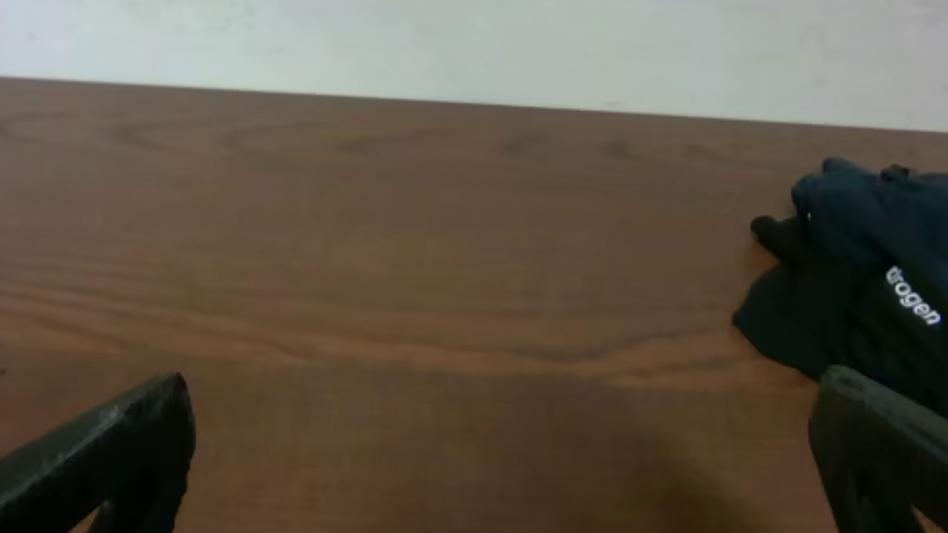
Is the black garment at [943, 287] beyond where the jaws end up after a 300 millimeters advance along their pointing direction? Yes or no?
no
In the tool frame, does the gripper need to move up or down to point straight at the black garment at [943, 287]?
Shift down.
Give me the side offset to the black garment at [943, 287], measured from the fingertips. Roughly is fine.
0.23 meters to the right or so.
